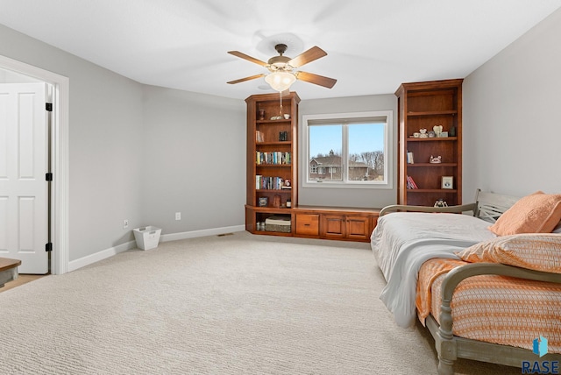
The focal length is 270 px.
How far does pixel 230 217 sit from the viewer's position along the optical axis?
5.03 m

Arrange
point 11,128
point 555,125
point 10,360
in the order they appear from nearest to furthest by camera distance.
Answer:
point 10,360 → point 555,125 → point 11,128

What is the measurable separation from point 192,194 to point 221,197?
1.71 feet

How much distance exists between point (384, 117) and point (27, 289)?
5.19 metres

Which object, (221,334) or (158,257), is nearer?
(221,334)

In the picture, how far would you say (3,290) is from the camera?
2.53 m

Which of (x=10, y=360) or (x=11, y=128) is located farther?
(x=11, y=128)

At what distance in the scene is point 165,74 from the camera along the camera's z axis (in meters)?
3.75

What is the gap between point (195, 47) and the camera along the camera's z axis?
2930mm

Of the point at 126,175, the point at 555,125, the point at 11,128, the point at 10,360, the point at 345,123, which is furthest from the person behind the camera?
the point at 345,123

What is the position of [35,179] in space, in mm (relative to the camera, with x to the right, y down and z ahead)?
(-2695, -92, 2947)

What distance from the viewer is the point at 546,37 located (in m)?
2.39

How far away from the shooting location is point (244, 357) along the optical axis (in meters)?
1.60

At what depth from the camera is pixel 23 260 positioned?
2967 mm

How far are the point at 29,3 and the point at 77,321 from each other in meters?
2.54

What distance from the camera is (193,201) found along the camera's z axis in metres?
4.64

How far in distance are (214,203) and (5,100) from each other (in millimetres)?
2908

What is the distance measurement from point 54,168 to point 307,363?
3246 millimetres

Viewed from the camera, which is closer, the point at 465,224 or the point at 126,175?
the point at 465,224

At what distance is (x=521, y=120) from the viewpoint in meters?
2.73

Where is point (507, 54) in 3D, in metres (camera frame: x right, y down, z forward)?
(2.47, -1.45, 2.92)

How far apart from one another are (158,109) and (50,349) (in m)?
3.51

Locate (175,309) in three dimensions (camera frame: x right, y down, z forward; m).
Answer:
(-0.85, 0.99, 2.17)
